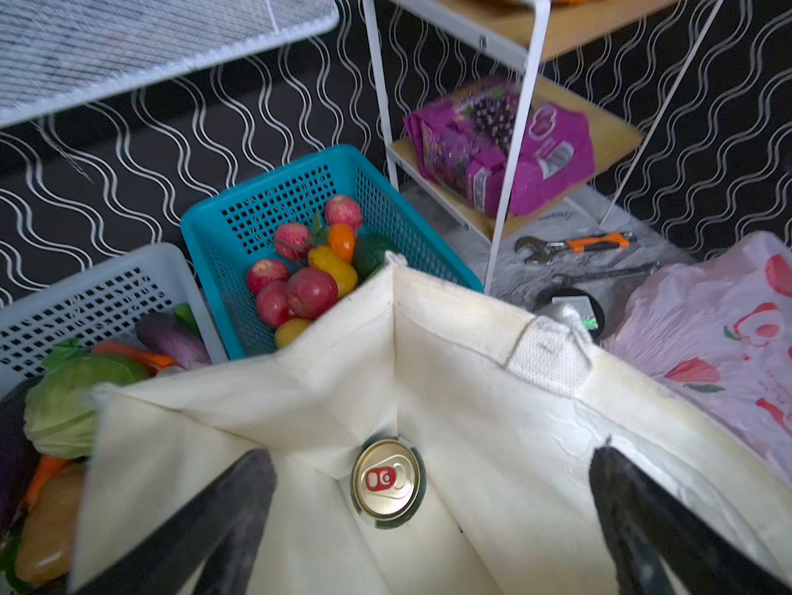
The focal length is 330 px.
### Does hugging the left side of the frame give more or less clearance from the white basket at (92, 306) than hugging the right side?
less

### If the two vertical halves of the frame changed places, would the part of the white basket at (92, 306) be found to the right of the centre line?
yes

